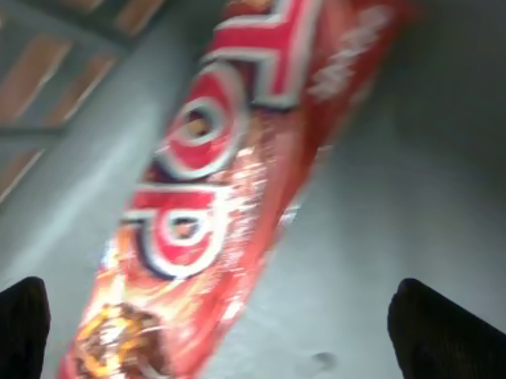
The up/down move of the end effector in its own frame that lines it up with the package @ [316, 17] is 5.5 centimetres up.
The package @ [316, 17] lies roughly 7.4 centimetres from the fingertips.
